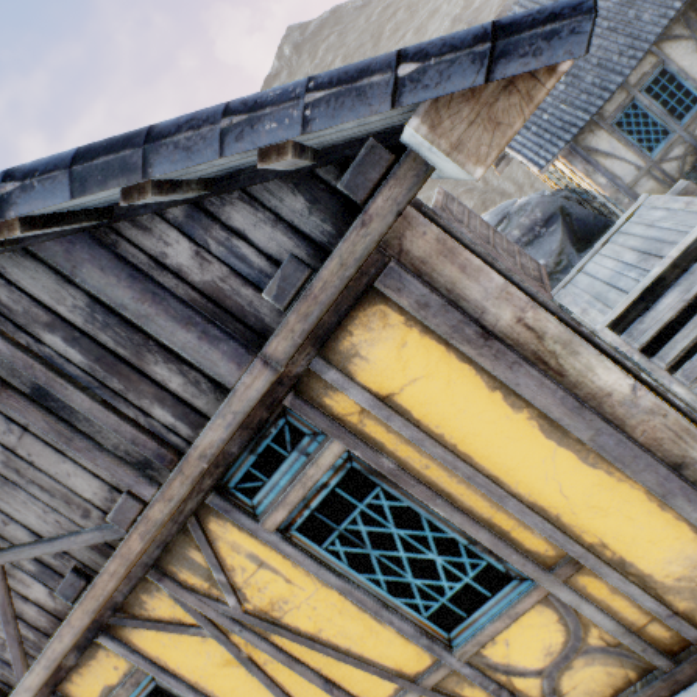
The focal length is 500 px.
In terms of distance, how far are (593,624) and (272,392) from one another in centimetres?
228

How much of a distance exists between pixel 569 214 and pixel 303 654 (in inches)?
567

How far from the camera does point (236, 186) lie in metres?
2.00

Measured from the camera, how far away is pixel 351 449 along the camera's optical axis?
2.66 meters

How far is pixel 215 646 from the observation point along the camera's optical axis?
3.25 meters

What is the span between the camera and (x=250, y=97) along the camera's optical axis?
136 centimetres

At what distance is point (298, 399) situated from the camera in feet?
8.48

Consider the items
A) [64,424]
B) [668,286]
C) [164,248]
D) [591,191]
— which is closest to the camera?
[164,248]

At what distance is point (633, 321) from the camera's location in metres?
5.78

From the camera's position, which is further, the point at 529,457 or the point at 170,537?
the point at 170,537

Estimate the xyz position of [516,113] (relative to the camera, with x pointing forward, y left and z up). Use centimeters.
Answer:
(131, -43, 61)

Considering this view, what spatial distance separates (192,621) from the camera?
10.5 ft

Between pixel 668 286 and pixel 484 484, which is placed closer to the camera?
pixel 484 484

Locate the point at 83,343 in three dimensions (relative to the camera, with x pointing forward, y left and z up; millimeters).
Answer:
(2323, 1278, 24)

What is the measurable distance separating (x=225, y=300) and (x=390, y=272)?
0.77 m

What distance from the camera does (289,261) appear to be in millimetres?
2078

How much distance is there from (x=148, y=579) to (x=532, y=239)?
1419 centimetres

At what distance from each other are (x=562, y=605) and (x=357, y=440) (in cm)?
155

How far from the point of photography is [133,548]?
264cm

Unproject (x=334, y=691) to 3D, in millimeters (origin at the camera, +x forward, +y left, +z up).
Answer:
(3247, 102, -2212)

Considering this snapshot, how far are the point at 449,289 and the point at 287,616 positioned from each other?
2.25 metres

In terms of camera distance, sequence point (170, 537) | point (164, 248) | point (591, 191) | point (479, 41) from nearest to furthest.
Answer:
point (479, 41) < point (164, 248) < point (170, 537) < point (591, 191)
